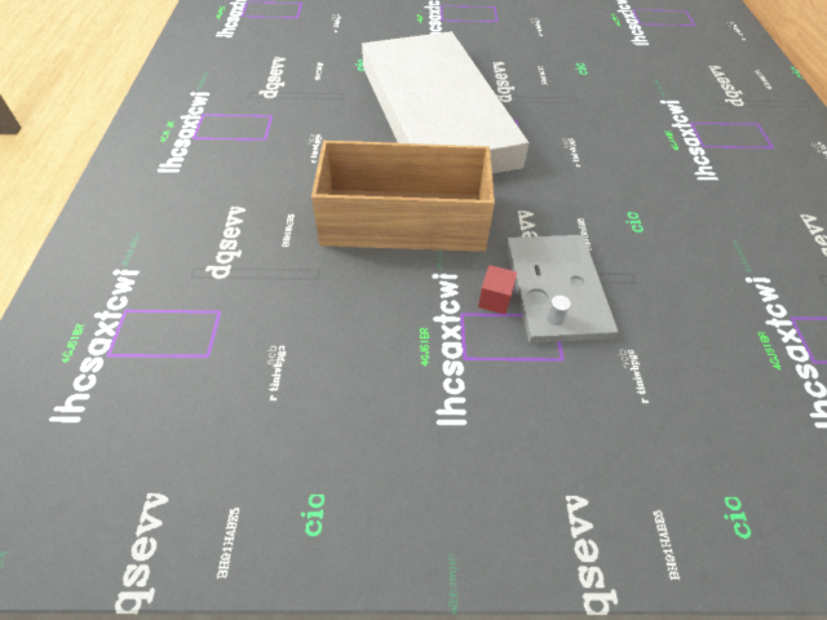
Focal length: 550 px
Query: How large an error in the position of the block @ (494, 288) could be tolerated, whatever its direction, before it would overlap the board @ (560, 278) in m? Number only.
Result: 0.005
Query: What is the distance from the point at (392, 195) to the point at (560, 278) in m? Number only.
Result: 0.203
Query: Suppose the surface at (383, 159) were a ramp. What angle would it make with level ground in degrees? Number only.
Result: 90
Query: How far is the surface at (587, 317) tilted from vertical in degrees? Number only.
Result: 90
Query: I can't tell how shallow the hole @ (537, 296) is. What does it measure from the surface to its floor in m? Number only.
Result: 0.004
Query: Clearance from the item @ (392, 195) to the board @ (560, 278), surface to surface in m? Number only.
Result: 0.021
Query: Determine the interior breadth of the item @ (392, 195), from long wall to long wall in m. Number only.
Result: 0.078
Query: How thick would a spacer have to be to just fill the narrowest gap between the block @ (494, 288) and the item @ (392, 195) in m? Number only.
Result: 0.044
